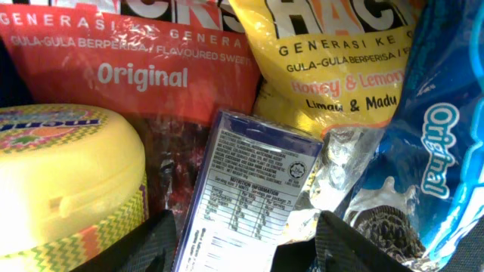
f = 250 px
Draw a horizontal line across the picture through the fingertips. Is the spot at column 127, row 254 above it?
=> no
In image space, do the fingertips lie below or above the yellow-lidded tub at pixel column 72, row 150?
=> below
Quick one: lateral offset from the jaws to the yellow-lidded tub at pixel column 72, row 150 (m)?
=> left 0.041 metres
